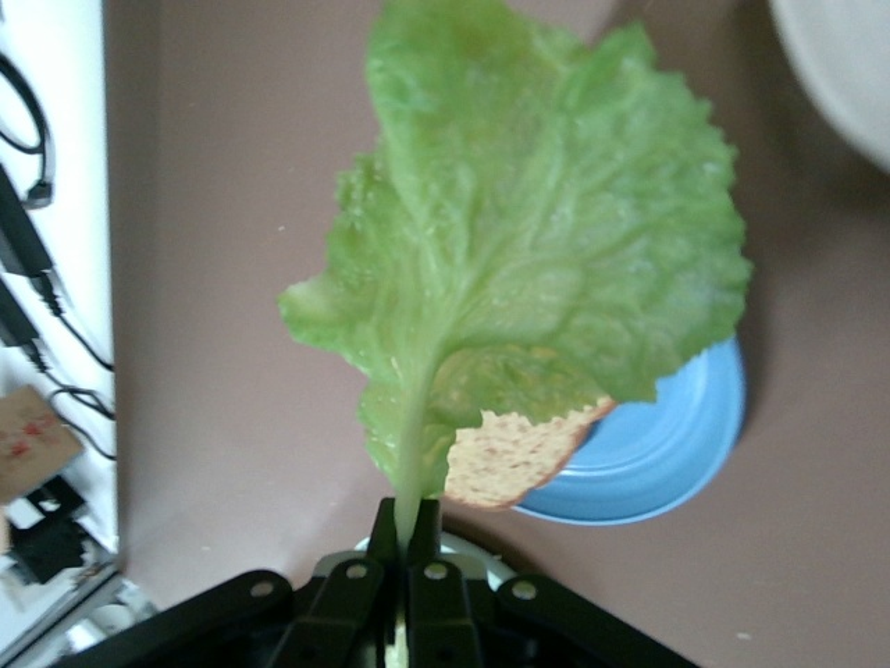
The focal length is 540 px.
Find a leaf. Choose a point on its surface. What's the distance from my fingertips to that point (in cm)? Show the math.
Where the fingertips would meet: pixel (413, 532), depth ~ 16.4 cm
Leaf: pixel (534, 237), depth ~ 12.3 cm
Forward = object depth - fingertip depth = 12.3 - 16.4 = -4.1 cm
Right of the fingertips ~ 3.0 cm
Down from the fingertips ~ -8.2 cm
Straight-line distance = sqrt(forward**2 + right**2 + down**2) = sqrt((-4.1)**2 + 3.0**2 + (-8.2)**2) = 9.6 cm
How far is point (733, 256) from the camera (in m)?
0.13
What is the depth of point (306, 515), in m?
0.52
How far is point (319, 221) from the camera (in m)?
0.33
